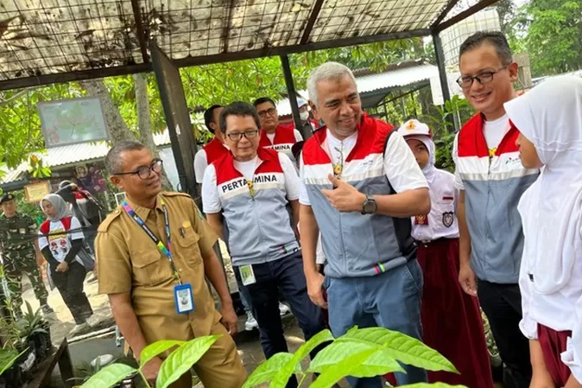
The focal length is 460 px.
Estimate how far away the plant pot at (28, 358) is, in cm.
278.9
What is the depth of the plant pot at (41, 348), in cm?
305.7
